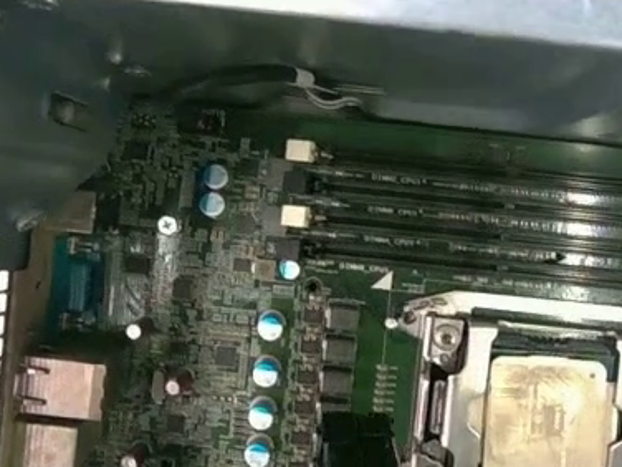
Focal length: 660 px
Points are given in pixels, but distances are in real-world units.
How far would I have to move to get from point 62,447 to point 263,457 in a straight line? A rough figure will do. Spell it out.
Six centimetres.
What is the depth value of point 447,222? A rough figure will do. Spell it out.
Twenty-two centimetres.
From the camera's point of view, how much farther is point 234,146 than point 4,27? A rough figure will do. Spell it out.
Twelve centimetres.
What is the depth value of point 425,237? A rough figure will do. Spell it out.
Twenty-two centimetres.
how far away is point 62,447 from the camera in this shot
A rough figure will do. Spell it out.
Nineteen centimetres.
